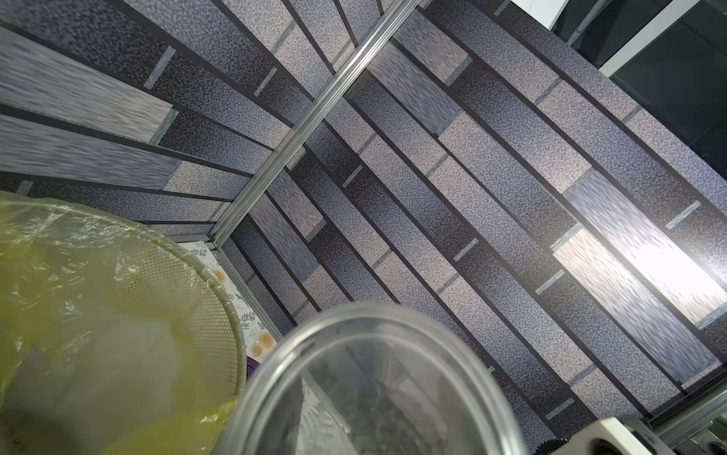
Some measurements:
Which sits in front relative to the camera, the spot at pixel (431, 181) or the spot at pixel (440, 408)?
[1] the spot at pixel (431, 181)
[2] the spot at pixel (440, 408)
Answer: 2
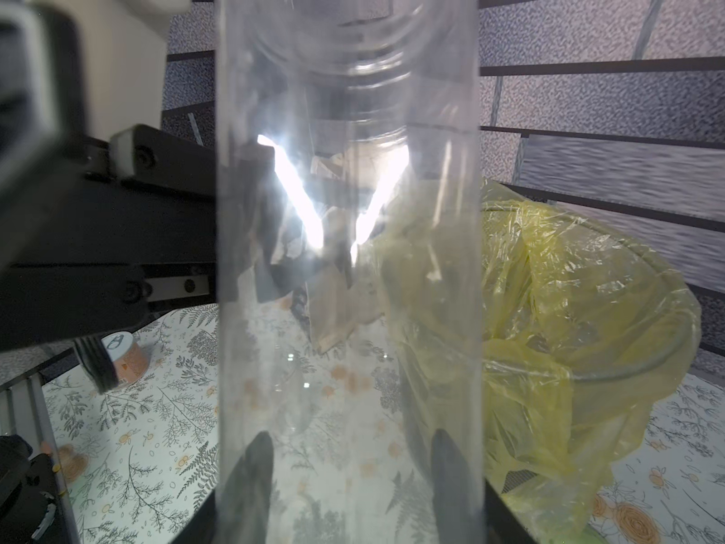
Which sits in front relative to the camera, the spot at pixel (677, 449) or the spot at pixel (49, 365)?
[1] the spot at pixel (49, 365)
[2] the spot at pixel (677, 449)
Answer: 2
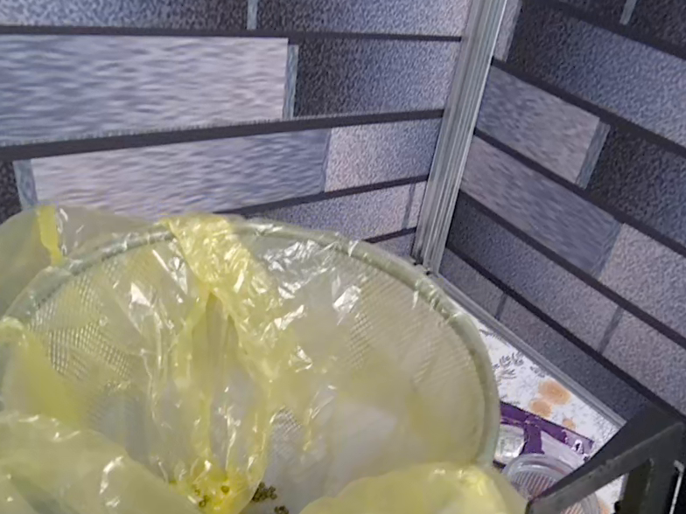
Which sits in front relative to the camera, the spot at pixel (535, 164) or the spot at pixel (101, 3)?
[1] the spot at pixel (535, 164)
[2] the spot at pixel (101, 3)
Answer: 2
